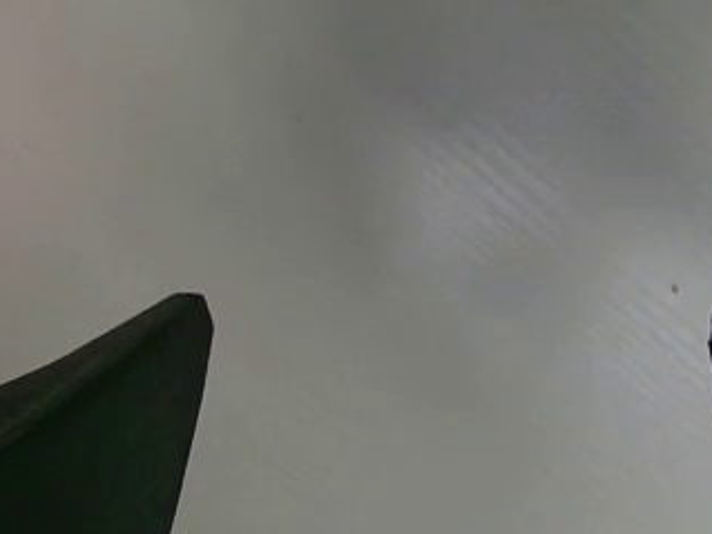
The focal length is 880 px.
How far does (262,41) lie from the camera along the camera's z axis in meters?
0.252

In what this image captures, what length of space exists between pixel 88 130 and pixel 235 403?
10.3cm

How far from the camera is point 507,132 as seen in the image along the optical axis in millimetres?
238

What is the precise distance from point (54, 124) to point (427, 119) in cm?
12.3

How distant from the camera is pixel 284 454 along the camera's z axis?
1.037ft

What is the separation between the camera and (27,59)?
0.281m

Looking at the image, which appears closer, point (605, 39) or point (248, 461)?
point (605, 39)

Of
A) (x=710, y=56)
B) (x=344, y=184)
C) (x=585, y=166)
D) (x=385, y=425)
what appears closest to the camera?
(x=710, y=56)

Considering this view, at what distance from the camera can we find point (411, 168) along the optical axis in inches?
9.94

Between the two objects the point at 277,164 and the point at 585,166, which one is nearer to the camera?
the point at 585,166

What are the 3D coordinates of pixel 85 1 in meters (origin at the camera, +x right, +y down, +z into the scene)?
(-0.079, -0.079, 0.265)

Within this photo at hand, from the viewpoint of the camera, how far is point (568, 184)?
238mm

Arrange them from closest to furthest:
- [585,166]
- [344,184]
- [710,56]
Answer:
[710,56] → [585,166] → [344,184]

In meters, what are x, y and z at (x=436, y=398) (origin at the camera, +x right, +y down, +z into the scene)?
(0.026, 0.042, 0.285)

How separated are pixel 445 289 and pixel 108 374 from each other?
16.2cm

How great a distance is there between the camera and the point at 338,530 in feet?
1.061

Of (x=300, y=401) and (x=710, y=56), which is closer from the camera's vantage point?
(x=710, y=56)

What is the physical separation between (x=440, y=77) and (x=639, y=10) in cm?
5.7

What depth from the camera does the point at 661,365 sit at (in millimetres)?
252

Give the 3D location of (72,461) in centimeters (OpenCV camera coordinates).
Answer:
(-3.1, 2.1, 10.5)

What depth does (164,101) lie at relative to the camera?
0.890 feet

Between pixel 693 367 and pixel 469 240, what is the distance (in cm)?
7.5

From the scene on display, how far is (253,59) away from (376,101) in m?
0.038
